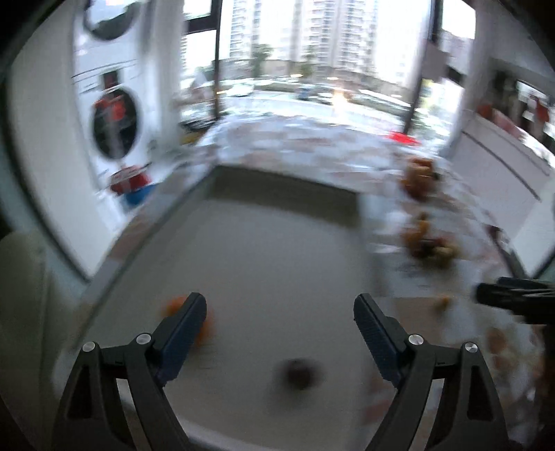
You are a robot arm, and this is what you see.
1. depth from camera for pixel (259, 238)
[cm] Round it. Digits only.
24
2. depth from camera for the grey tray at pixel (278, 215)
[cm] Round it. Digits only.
27
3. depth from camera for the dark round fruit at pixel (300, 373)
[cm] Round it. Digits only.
14
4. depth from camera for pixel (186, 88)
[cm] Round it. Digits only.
126
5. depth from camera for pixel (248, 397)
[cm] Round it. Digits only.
12
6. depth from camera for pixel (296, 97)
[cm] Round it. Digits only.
206
